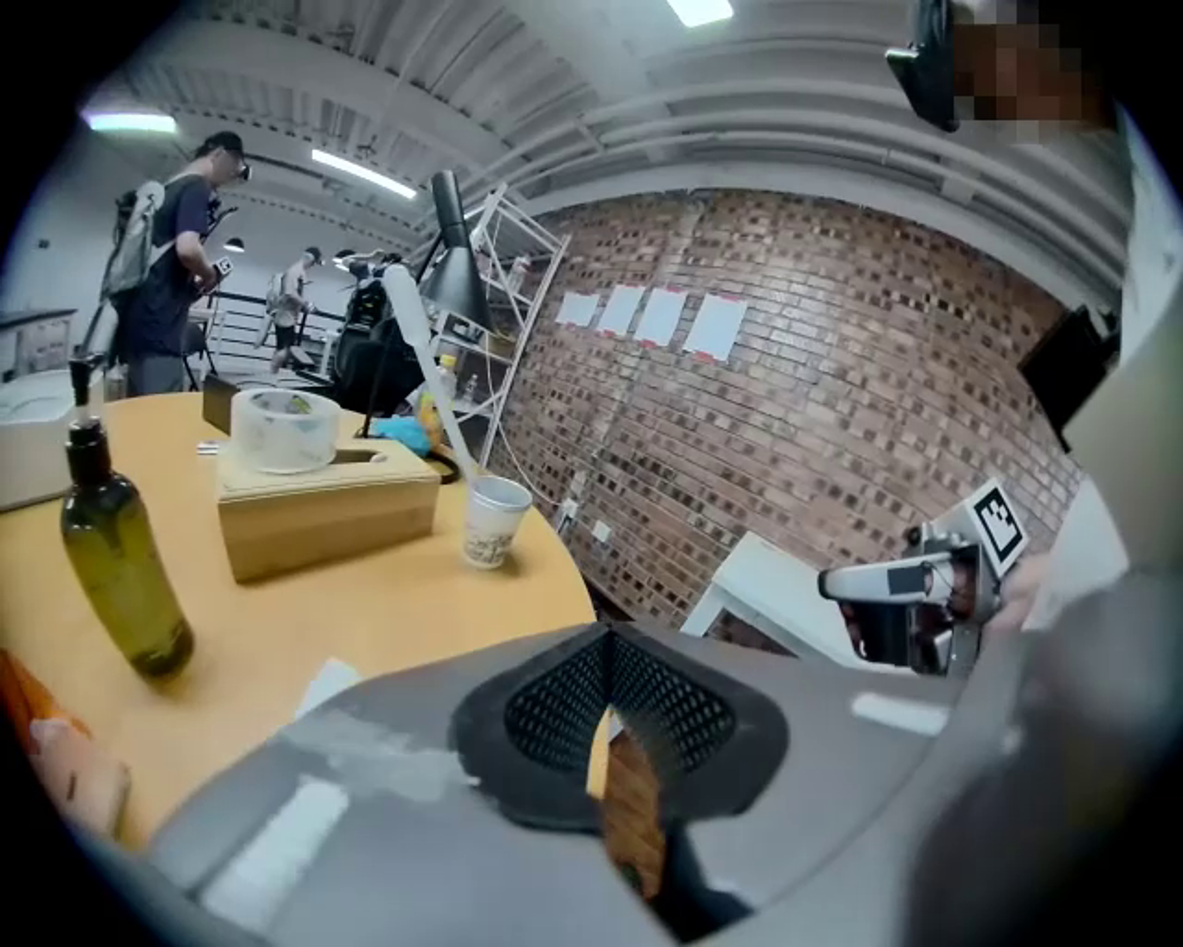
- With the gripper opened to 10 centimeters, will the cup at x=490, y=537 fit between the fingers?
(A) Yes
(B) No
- A
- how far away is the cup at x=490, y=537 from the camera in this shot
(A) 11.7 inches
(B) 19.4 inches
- A
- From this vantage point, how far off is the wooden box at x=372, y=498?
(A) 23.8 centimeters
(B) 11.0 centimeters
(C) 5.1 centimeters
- A
